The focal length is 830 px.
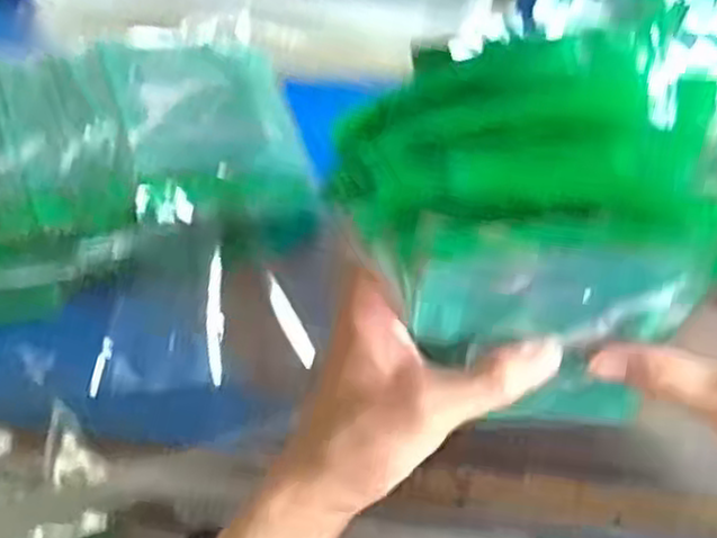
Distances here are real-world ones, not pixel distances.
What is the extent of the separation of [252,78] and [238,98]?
0.071ft

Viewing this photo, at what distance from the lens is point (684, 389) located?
0.321 meters

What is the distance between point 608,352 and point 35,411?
333mm

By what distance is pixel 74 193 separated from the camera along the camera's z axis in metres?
0.497

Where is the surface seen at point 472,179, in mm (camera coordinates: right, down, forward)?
(40, -31, 287)

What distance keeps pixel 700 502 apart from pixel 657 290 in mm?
180

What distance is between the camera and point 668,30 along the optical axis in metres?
0.557

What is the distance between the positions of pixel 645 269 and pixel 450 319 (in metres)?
0.084

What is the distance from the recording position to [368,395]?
13.70 inches

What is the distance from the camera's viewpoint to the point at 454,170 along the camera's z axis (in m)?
0.288

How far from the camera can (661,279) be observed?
0.315 meters

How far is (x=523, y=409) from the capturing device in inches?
15.53

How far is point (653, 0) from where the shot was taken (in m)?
0.563

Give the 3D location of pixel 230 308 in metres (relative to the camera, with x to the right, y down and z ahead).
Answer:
(-0.076, 0.026, 0.519)

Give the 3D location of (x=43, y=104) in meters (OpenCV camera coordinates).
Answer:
(-0.181, -0.095, 0.522)

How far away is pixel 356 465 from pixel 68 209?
0.246 m

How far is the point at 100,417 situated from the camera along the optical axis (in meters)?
0.501
